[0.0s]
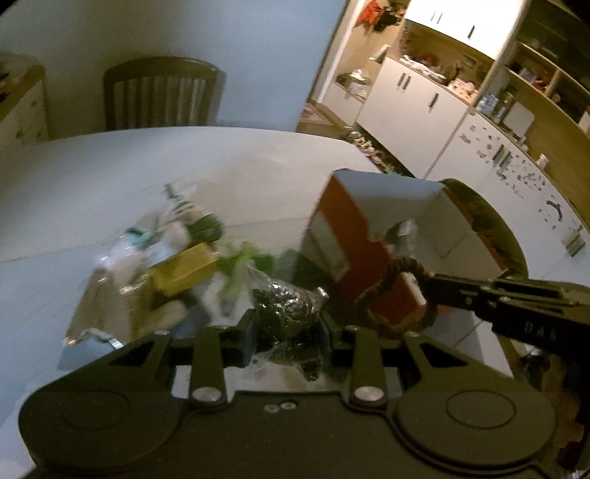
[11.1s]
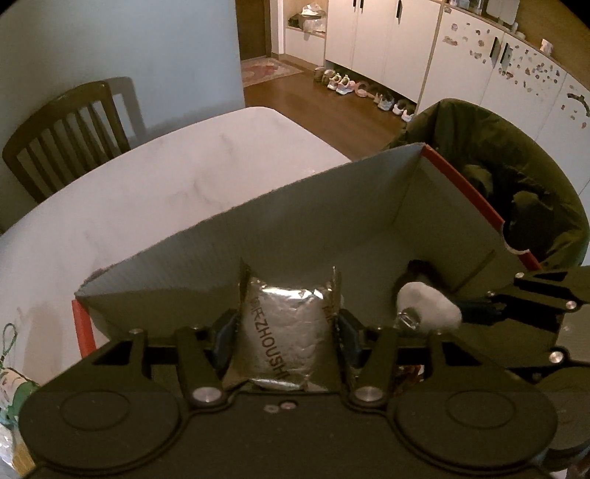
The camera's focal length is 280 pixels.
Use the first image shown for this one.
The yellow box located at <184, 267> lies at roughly 28.0 centimetres from the camera.
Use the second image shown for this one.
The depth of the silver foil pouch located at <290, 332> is 12.9 centimetres.
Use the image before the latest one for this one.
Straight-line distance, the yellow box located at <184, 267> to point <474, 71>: 258.2 centimetres.
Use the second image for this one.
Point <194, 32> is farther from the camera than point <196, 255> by 57.3 centimetres.
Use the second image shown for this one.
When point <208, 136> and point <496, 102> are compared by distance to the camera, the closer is point <208, 136>.
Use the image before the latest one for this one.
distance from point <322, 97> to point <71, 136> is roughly 271.9 centimetres
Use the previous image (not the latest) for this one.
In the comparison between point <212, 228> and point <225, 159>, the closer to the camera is point <212, 228>.
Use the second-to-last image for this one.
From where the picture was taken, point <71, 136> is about 83.7 centimetres away.
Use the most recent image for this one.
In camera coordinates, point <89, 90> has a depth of 57.4 centimetres.
